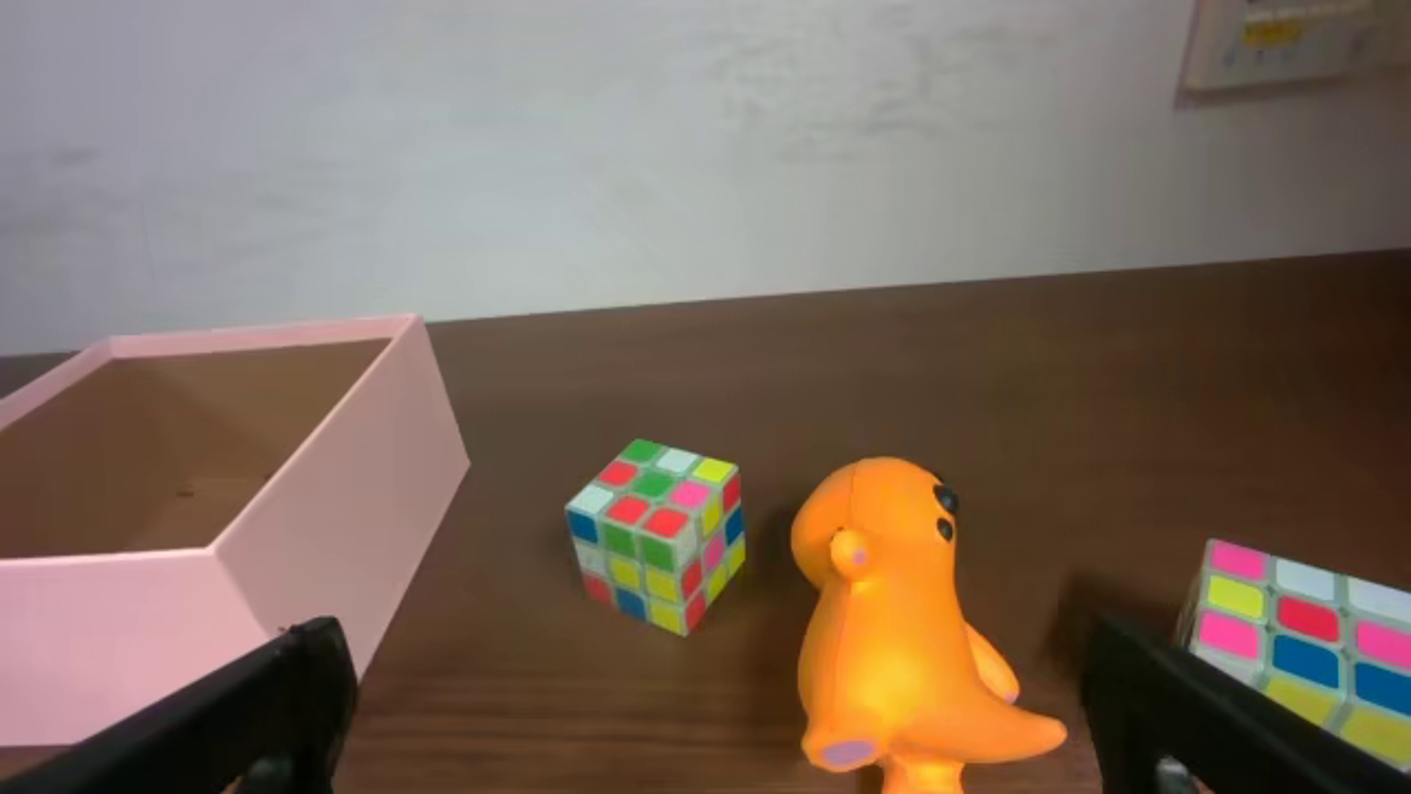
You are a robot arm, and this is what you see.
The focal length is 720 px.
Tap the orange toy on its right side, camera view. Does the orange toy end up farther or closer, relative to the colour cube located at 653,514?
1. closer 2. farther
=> 1. closer
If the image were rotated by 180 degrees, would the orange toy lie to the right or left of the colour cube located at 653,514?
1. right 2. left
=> 2. left
